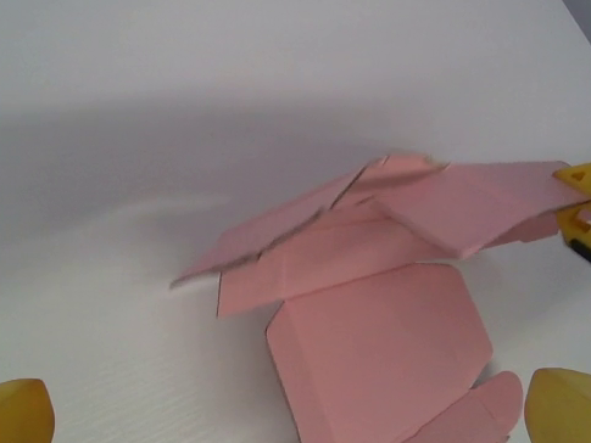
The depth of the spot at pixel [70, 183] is 27.6 centimeters.
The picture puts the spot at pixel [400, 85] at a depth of 44.9 centimeters.
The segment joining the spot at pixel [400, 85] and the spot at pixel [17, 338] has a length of 37.1 centimeters.
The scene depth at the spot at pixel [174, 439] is 25.2 centimeters.
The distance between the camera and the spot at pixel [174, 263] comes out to 28.8 centimeters.
